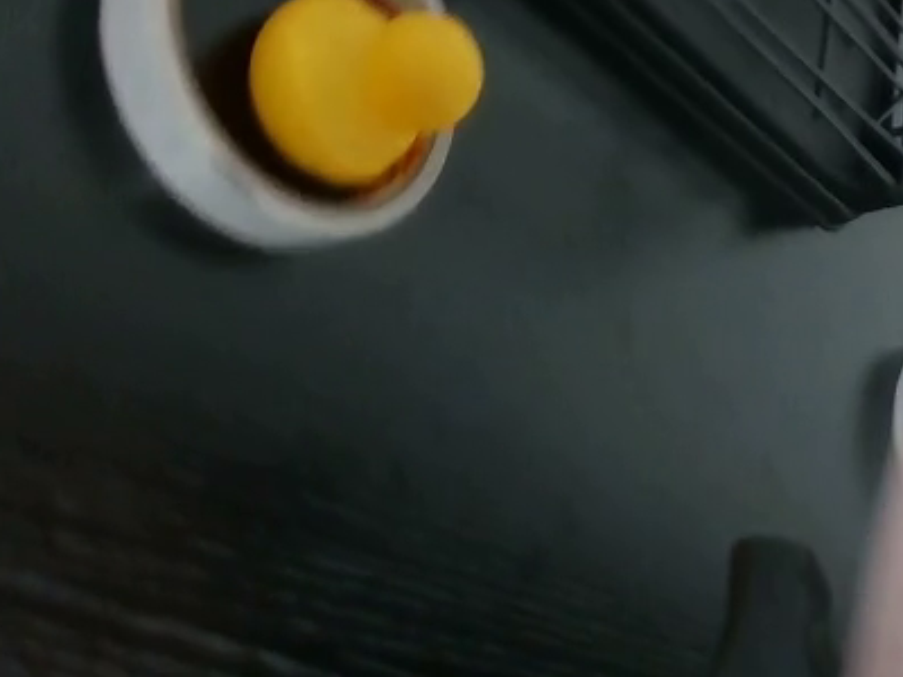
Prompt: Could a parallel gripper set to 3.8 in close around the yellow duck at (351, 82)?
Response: Yes

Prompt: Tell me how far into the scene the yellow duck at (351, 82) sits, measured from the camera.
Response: 33.2 cm

